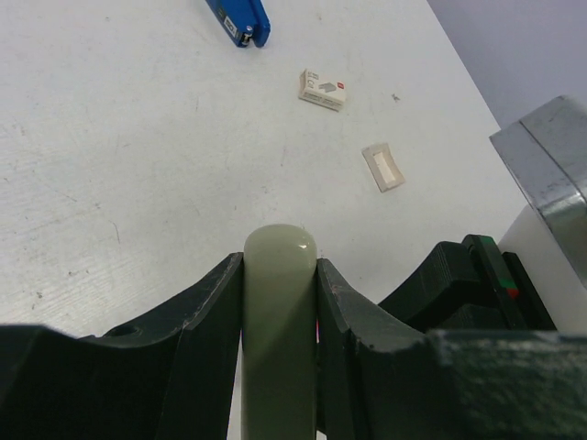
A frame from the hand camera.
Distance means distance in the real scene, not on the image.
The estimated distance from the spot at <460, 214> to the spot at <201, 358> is 0.46 metres.
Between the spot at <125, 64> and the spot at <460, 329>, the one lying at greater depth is the spot at <125, 64>.
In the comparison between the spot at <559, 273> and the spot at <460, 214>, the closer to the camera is the spot at <559, 273>.
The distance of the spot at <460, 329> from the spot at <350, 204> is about 0.28 metres.
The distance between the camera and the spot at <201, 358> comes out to 0.08 metres.
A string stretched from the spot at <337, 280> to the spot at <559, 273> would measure 0.07 metres.
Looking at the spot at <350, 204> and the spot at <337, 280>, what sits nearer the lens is the spot at <337, 280>.
